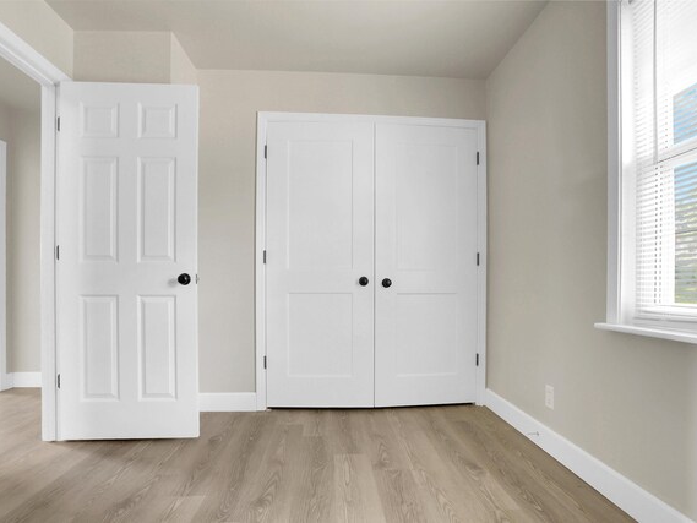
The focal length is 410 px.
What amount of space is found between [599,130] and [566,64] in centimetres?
49

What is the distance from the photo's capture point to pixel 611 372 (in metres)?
1.79

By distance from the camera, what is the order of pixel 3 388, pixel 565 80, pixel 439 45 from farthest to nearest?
pixel 3 388, pixel 439 45, pixel 565 80

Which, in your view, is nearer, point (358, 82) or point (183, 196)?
point (183, 196)

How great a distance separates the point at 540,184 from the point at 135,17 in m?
2.56

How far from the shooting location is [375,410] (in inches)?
116

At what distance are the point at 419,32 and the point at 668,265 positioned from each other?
189 cm

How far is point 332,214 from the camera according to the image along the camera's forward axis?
2.96m

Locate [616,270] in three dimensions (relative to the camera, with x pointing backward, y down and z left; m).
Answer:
(-1.74, 0.04, -1.14)

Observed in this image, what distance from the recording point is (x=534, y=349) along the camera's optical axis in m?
2.42

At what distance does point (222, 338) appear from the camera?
2943 millimetres

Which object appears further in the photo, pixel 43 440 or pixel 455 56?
pixel 455 56

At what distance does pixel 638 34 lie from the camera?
1.71 meters

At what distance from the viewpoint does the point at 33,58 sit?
2149 mm

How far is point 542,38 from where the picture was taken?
7.69 ft

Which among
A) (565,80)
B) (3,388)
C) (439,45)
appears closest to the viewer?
(565,80)

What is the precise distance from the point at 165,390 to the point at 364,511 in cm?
138

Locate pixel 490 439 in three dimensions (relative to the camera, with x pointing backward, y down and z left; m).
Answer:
(-2.42, 1.05, -0.84)

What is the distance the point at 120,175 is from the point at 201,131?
2.47 ft

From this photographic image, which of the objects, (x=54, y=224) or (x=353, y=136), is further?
(x=353, y=136)

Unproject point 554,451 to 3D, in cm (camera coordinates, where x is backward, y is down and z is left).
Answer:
(-216, 100, -109)

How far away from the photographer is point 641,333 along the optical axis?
155cm

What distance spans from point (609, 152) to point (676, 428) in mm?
1123
